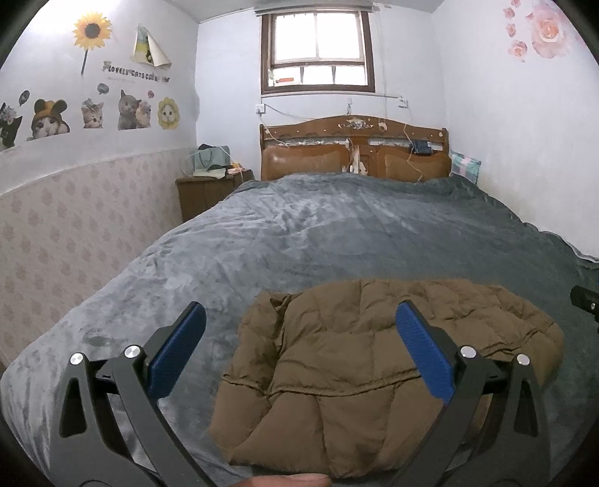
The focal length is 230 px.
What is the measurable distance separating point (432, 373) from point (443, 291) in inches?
12.98

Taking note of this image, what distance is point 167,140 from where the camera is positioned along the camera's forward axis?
5.429 ft

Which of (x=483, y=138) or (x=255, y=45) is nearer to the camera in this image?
(x=483, y=138)

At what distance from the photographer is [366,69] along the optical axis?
5.561 ft

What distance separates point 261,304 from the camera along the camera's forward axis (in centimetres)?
34.8

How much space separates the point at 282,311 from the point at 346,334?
10.9 centimetres

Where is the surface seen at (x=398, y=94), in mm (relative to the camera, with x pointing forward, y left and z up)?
(1730, -942, 1402)

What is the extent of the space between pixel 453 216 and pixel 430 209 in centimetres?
14.4

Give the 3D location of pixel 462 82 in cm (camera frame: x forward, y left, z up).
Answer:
(128.1, -143.2, 139.4)

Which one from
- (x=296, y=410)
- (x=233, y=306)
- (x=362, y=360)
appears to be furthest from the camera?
(x=233, y=306)

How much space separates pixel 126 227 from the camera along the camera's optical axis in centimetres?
130.8

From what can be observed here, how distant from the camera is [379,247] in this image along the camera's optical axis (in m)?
0.727

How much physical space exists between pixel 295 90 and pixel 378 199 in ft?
4.593

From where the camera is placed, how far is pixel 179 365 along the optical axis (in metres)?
0.076

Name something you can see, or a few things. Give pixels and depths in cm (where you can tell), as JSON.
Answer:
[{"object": "brown quilted puffer jacket", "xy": [337, 371], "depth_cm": 22.4}, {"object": "pillow", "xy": [464, 167], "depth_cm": 147.8}, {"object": "window", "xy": [318, 49]}, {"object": "grey bed blanket", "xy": [300, 232], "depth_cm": 84.7}, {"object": "wooden headboard", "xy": [354, 150], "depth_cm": 189.6}, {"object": "wall", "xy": [75, 225]}]

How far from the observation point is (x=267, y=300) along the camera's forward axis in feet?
1.154

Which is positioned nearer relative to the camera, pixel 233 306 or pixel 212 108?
pixel 233 306

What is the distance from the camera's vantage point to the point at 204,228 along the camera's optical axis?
856 millimetres
